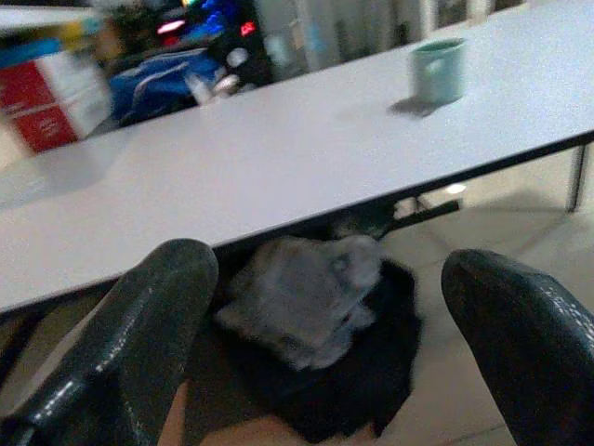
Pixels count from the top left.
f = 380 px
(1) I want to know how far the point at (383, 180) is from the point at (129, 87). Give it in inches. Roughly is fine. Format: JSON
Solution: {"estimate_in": 31}
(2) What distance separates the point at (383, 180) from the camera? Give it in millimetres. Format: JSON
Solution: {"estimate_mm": 417}
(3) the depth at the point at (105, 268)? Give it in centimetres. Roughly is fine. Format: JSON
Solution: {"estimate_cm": 40}
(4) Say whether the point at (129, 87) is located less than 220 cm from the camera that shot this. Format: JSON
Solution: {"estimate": true}
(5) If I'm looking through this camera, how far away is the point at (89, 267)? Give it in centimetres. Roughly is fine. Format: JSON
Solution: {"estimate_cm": 41}
